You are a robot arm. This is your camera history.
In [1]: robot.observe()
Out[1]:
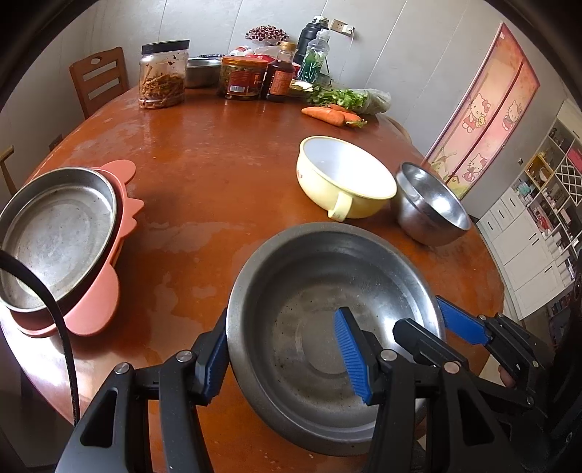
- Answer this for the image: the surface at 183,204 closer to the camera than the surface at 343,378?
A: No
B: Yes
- A
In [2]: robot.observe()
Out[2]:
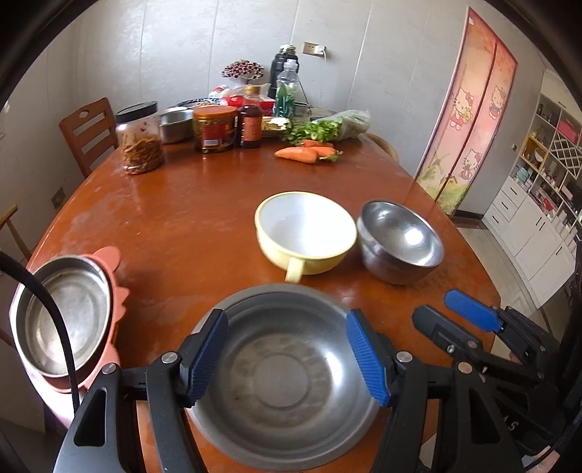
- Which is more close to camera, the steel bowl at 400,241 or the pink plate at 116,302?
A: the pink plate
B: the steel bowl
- A
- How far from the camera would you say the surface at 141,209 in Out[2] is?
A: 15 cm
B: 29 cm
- B
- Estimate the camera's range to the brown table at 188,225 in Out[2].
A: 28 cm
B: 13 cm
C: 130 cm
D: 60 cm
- A
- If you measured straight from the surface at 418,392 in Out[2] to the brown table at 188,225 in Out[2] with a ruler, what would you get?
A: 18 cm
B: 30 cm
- B
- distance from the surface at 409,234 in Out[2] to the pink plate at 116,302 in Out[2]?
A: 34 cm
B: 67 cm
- A
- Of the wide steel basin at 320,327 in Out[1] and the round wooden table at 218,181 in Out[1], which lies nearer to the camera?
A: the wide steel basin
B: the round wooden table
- A
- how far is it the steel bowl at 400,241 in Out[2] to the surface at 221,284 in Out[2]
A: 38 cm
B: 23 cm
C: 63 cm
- B
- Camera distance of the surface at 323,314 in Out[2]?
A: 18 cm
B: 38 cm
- A
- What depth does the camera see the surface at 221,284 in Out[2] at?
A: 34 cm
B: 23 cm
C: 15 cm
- B
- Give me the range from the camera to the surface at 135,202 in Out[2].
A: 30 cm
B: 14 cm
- A
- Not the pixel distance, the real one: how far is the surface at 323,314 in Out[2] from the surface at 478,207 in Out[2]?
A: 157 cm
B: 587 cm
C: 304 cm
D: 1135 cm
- C
